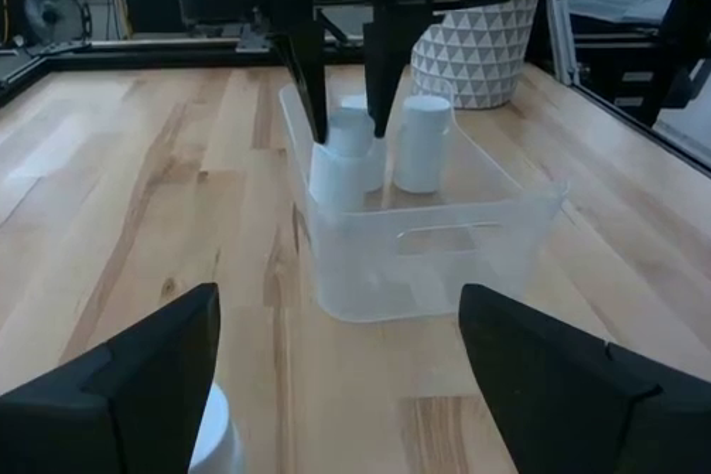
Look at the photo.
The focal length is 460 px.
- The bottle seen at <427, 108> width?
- 4.0 centimetres
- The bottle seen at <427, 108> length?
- 8.3 centimetres
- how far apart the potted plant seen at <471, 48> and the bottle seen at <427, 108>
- 28.9 centimetres
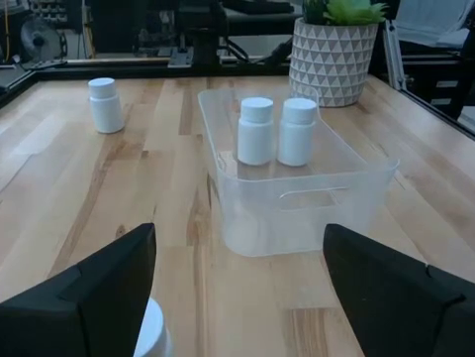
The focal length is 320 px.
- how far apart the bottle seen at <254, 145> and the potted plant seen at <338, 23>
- 34.4 centimetres
